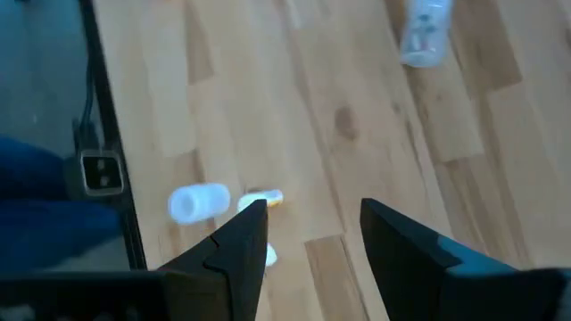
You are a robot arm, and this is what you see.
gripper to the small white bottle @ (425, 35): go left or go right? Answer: Right.
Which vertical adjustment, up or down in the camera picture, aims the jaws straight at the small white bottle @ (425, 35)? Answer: Up.
